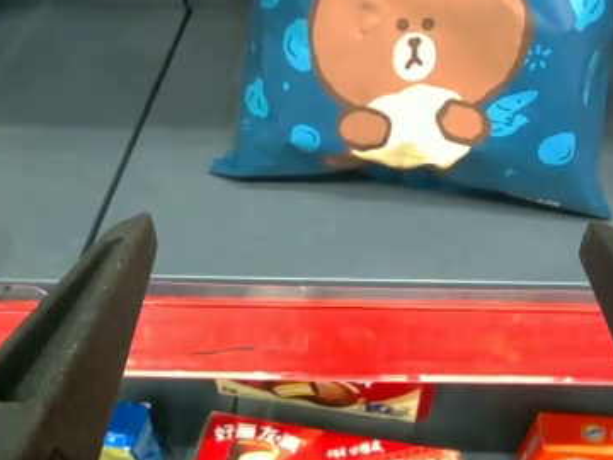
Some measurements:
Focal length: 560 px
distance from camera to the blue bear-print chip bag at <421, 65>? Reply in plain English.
23.7 cm, roughly.
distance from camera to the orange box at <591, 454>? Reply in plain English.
55.8 cm, roughly.
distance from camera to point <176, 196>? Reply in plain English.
31.4 cm, roughly.
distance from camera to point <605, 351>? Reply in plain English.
26.2 cm, roughly.
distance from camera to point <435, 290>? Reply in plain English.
26.6 cm, roughly.
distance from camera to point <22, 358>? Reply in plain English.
8.3 cm, roughly.
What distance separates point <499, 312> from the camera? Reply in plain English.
It's 26.0 cm away.
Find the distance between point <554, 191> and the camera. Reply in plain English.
Around 27.1 cm.
